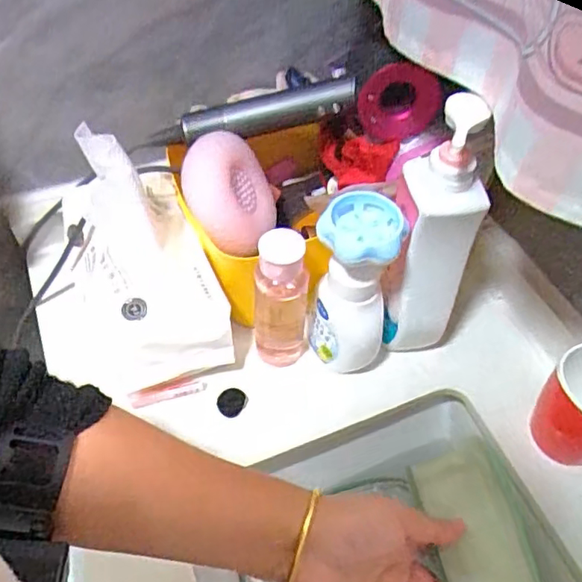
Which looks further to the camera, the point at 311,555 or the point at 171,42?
the point at 171,42

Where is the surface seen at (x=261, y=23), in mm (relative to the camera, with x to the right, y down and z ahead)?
(-31, -284, 617)

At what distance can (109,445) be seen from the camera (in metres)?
0.306

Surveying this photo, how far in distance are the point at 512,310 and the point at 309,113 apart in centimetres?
31.1

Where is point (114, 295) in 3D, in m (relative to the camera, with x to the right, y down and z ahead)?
(-0.156, 0.004, 0.514)

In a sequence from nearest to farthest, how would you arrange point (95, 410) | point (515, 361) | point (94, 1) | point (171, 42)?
point (95, 410)
point (94, 1)
point (171, 42)
point (515, 361)

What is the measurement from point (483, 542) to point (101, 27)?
54.8 centimetres

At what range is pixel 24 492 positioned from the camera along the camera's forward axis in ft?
0.921

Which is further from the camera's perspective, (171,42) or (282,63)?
(282,63)

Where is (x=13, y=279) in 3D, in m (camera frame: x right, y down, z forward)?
(-0.320, -0.013, 0.669)

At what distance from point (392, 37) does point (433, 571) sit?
1.268ft

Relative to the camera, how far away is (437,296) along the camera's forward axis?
534mm

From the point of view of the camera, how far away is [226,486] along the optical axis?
1.068 ft

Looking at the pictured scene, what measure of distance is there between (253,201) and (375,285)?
154 mm

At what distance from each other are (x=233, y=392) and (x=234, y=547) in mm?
236

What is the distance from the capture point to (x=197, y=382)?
22.29 inches

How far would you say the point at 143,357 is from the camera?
50.8 centimetres

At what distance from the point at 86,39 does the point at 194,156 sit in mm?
173

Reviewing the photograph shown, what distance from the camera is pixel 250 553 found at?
0.329 m

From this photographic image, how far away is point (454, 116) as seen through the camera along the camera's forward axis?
0.417m

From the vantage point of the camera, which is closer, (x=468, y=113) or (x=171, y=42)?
(x=468, y=113)

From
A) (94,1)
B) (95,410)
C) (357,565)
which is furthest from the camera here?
(94,1)

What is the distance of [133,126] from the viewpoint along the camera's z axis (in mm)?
660
